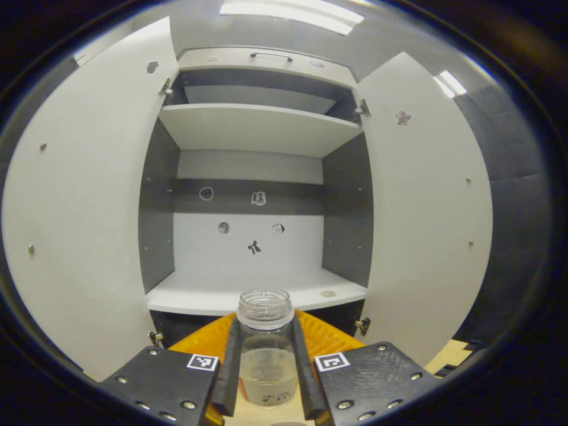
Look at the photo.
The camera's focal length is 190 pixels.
Q: Where along the depth axis is the cabinet at (254, 177), counting from the camera in centimetres?
A: 59.6
Q: Of point (273, 164) and point (352, 319), which has the smaller depth?
A: point (352, 319)
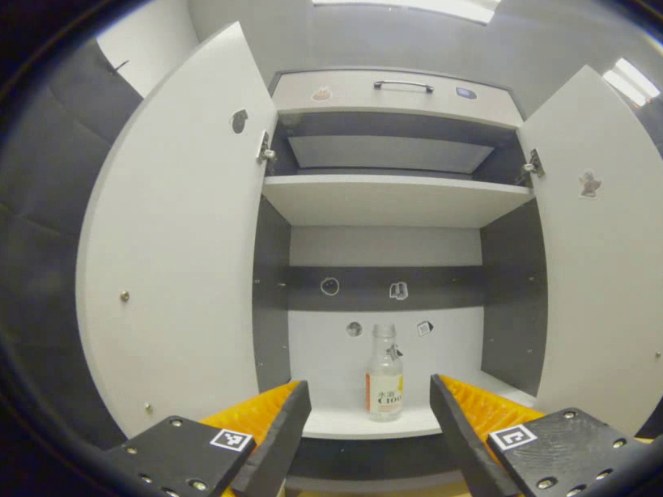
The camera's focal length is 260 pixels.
Q: Where along the depth axis is point (364, 77), counting from the camera in centimetres?
A: 43.8
Q: Of point (490, 302) and the handle at (403, 85), which has the smaller depth?
A: handle at (403, 85)
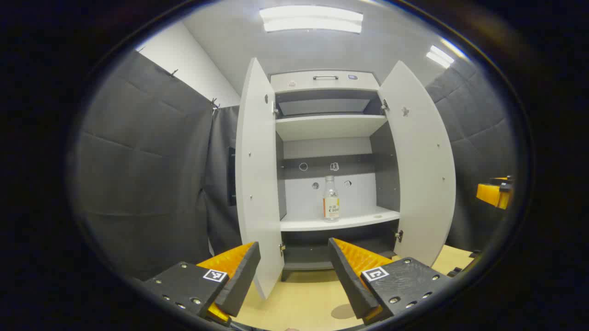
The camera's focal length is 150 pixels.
Q: Where along the depth axis is point (361, 175), counting from the camera in centimetres?
A: 75.4
Q: Of point (225, 218) and point (287, 254), which has the smaller depth?
A: point (287, 254)
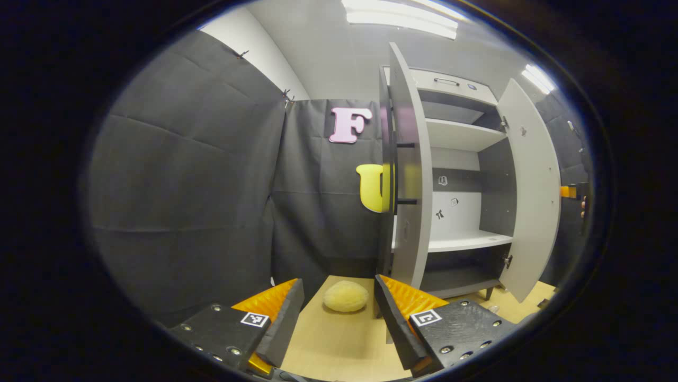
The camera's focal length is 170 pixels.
Q: Where along the depth axis is the white cabinet at (455, 159), counting from the camera in centimetres?
A: 67.0
Q: Of point (217, 118) and point (307, 217), which has the smaller depth?
A: point (217, 118)
